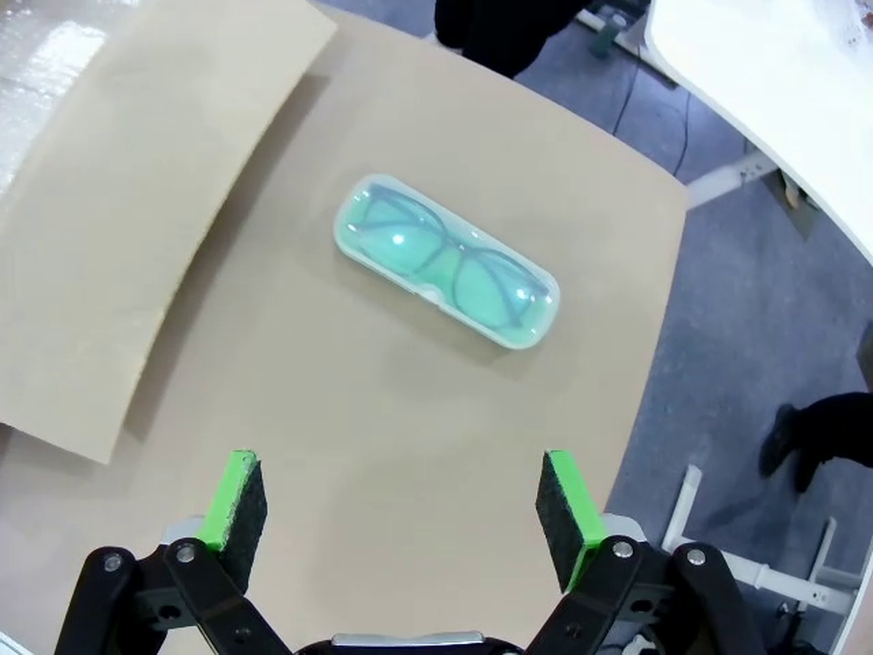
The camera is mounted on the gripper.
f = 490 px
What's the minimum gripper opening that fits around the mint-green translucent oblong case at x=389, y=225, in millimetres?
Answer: 58 mm
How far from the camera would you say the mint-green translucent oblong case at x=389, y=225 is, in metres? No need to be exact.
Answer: 0.32 m
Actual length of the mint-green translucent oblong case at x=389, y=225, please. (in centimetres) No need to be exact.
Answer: 16 cm
